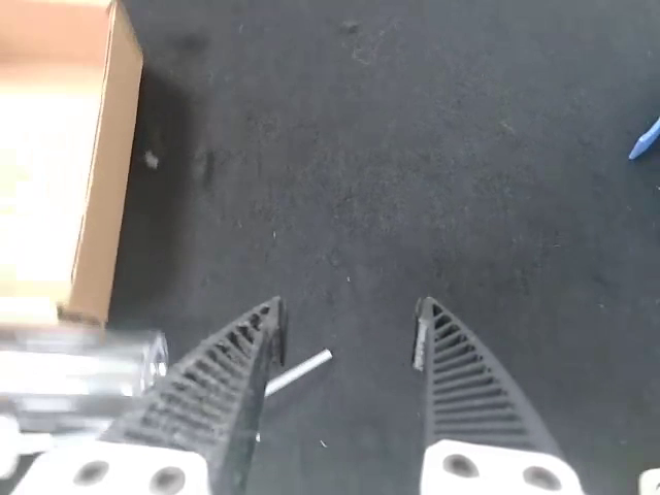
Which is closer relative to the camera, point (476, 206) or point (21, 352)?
point (21, 352)

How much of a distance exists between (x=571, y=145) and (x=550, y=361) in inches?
4.89

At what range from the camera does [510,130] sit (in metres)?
0.273

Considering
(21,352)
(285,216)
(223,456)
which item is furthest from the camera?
(285,216)

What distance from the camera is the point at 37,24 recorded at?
231mm

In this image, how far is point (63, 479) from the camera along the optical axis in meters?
0.071

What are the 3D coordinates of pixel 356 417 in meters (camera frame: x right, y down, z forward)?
(0.016, 0.085, 0.227)

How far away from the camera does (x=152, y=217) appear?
0.240 metres

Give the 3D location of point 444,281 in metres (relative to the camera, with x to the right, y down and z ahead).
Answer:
(0.064, 0.021, 0.248)

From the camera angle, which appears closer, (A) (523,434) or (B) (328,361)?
(A) (523,434)

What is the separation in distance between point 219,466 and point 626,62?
32.9 cm

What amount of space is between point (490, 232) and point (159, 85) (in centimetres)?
19.9

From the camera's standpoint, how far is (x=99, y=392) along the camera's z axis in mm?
191

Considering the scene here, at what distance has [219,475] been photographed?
0.078 metres

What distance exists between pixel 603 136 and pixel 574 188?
0.039 metres

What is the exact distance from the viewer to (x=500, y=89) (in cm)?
27.8

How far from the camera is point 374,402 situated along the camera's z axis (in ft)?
0.754

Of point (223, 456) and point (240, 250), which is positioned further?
point (240, 250)

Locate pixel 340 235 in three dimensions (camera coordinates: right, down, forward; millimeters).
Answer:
(9, -3, 248)

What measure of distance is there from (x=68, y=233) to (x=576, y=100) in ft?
0.958

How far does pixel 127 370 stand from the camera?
19.3 centimetres

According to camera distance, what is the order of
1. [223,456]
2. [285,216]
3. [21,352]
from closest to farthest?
[223,456] → [21,352] → [285,216]

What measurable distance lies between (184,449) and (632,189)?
28.2cm
